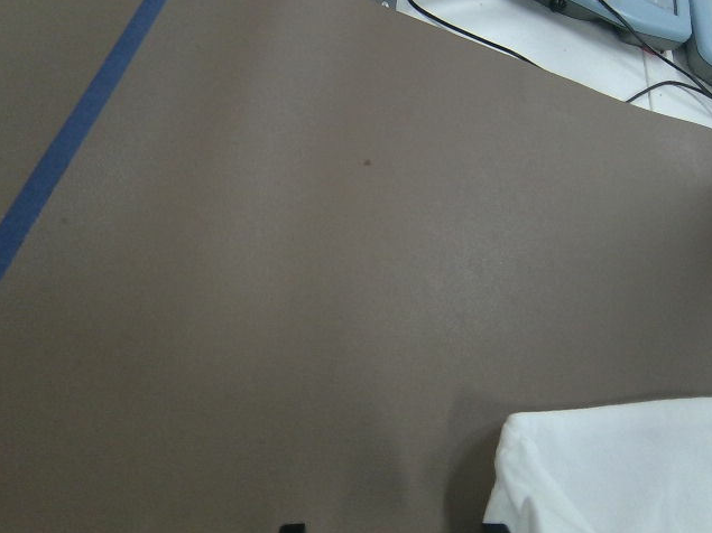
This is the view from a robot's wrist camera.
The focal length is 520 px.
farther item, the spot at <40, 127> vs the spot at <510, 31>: The spot at <510, 31>
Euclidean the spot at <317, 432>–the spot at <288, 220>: 3 inches
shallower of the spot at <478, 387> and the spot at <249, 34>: The spot at <478, 387>
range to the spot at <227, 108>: 9 inches
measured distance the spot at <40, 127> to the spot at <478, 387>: 8 inches
